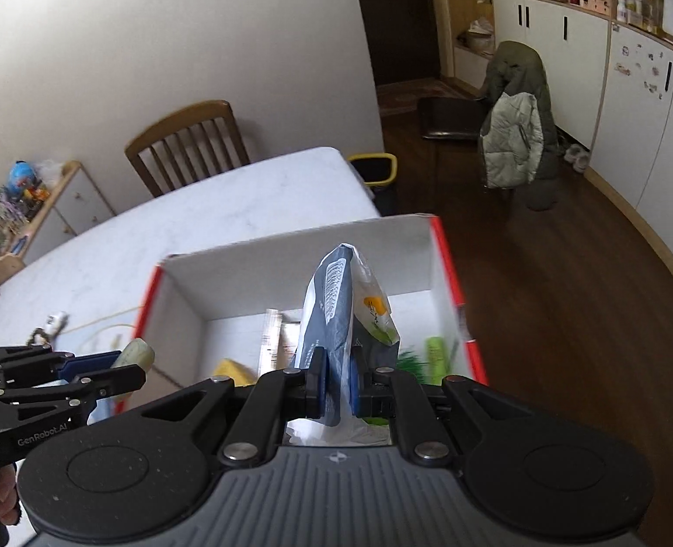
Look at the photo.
Query: Distance of the jacket-draped chair at x=519, y=130 relative to the box at x=297, y=257?
a) 106.7 cm
b) 32.6 cm
c) 59.0 cm
d) 193.1 cm
Result: a)
Query: How far away does the spot at x=474, y=239 sit from the point where this was shot?
a) 619.7 cm
b) 134.6 cm
c) 1329.7 cm
d) 288.8 cm
Result: b)
Query: The jacket-draped chair at x=519, y=130 or the spot at x=355, y=143, farther from camera?
a) the spot at x=355, y=143
b) the jacket-draped chair at x=519, y=130
Result: a)
Query: farther from camera: the box at x=297, y=257 or the navy-and-white tissue pack at x=340, y=305?
a) the box
b) the navy-and-white tissue pack
Result: a)
